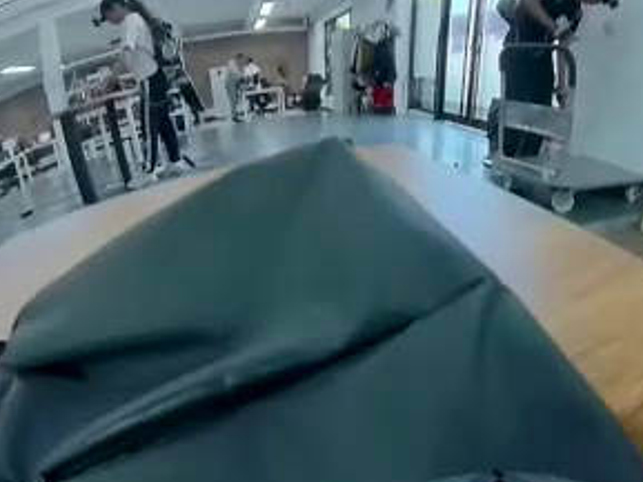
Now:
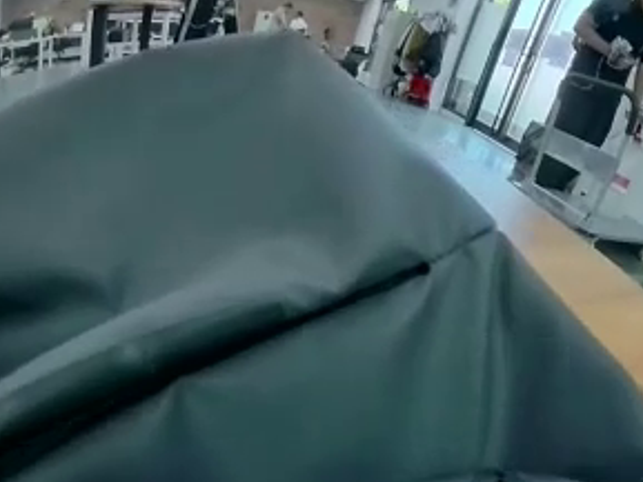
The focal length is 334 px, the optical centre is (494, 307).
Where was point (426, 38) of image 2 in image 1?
[374, 49]
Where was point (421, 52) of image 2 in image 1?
[374, 63]
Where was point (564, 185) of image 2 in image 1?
[534, 150]
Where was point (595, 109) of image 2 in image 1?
[537, 72]
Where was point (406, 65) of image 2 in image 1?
[363, 79]
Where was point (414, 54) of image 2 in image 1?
[368, 67]
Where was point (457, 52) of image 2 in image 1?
[407, 53]
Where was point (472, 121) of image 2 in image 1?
[440, 113]
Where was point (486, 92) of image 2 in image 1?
[445, 82]
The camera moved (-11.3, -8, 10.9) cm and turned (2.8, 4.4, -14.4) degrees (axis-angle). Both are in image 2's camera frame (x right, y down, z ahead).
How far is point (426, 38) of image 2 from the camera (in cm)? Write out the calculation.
In image 1: (374, 49)
Lens distortion: too large to triangulate
Depth by eye: about 417.0 cm
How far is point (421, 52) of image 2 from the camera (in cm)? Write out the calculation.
In image 1: (374, 63)
Lens distortion: too large to triangulate
Depth by eye: about 428.6 cm
